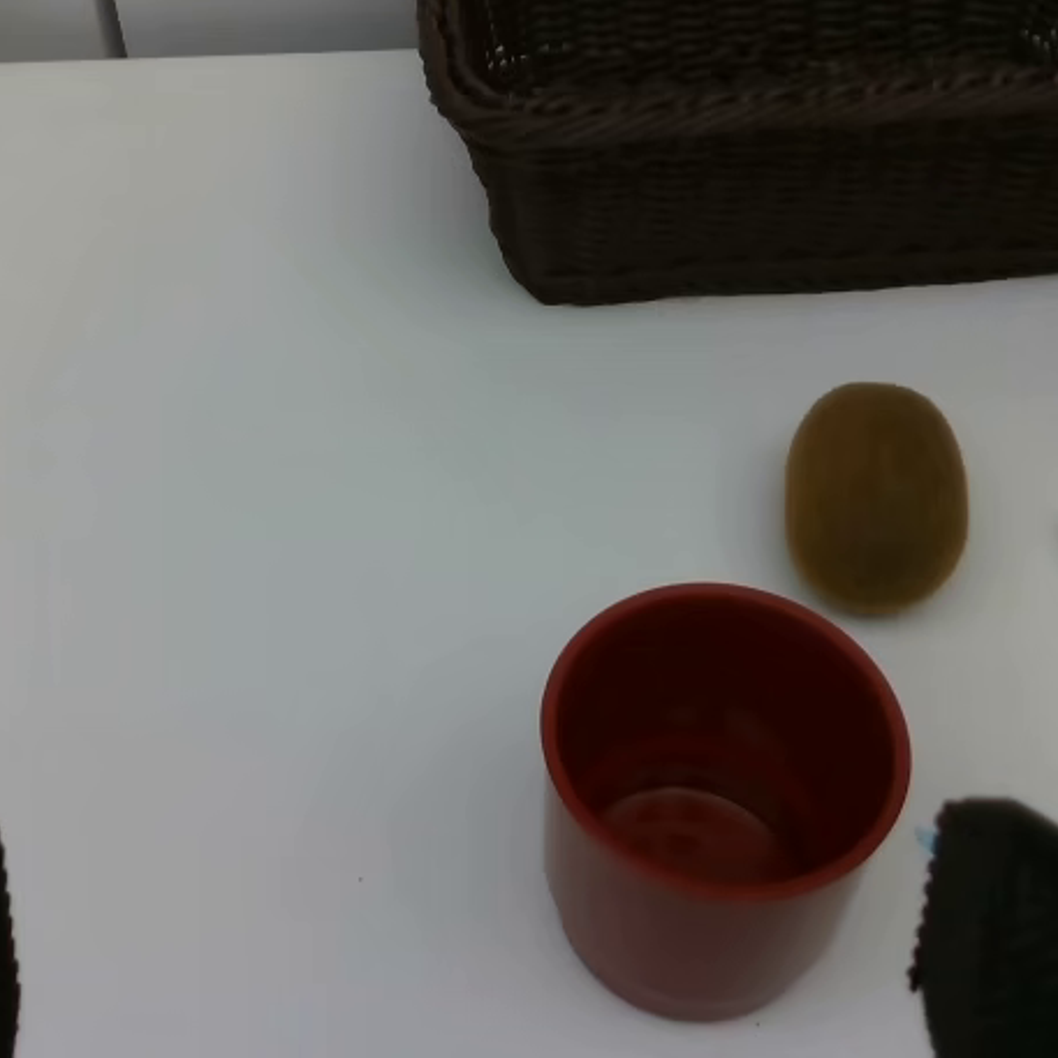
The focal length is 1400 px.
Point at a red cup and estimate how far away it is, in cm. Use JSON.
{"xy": [728, 806], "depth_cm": 39.9}
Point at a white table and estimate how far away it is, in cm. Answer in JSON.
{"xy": [140, 459], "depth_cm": 50.9}
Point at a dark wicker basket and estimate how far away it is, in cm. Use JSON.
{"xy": [785, 156], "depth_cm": 47.7}
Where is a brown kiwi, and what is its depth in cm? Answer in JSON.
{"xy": [876, 501], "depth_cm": 43.8}
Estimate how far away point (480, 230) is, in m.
0.588
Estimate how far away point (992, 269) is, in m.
0.542
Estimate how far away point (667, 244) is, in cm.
51.9
